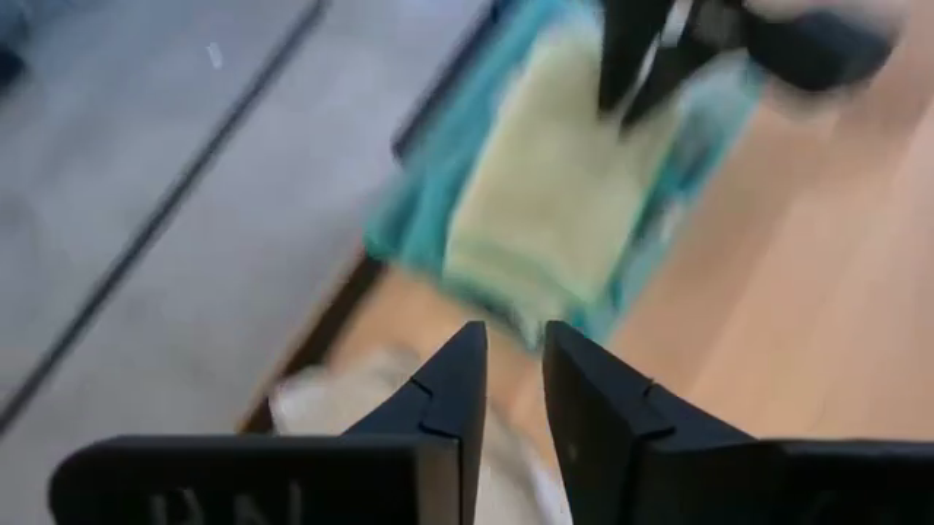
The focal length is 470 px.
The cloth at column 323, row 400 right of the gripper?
No
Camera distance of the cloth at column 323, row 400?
36.3 centimetres.
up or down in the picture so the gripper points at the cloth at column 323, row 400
Go down to aim at the cloth at column 323, row 400.
